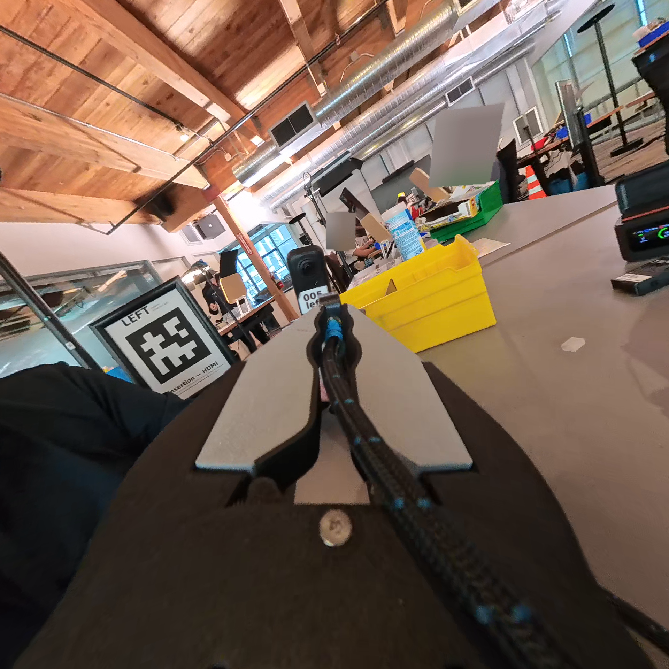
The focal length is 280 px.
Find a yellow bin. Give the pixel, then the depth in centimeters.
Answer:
[423, 300], 37.6 centimeters

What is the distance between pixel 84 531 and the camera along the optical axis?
0.314m

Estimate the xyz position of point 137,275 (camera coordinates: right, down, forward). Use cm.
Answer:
(-322.6, -97.1, 458.7)

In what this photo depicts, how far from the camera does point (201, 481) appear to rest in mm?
61

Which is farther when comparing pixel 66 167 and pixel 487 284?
pixel 66 167

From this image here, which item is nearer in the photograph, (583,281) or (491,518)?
(491,518)

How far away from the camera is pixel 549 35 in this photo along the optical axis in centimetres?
488.5

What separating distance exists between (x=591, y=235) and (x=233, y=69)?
15.008 ft

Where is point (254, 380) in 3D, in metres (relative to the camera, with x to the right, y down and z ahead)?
(-0.025, 0.014, 0.087)

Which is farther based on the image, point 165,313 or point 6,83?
point 6,83

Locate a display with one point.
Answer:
(644, 231)

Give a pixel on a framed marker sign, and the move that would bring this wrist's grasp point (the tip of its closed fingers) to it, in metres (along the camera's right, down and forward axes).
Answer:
(162, 344), offset (-0.452, 0.039, 0.587)

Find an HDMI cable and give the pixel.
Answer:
(362, 434)

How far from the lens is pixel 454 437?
7.1 cm

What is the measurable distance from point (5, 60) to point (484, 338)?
3898mm

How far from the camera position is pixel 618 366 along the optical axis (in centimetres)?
22.3

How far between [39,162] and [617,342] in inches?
193.54

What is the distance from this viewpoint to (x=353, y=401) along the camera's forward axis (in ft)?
0.266

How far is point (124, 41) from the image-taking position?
2.124 m

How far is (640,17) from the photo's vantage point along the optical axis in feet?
13.495

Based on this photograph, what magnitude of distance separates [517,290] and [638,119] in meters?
7.460
